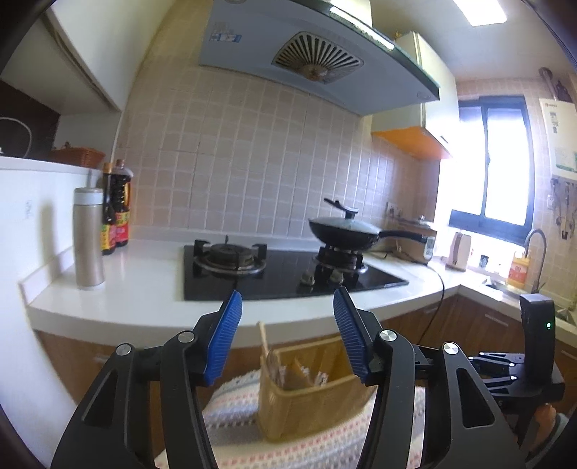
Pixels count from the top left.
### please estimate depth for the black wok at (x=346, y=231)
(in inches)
28.2in

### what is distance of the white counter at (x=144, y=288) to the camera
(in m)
0.392m

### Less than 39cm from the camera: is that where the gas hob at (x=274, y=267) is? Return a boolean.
false

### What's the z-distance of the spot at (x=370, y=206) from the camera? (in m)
1.238m

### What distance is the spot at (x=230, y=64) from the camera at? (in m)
0.706m

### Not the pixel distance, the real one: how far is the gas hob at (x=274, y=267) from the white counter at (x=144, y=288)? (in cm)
40.1cm

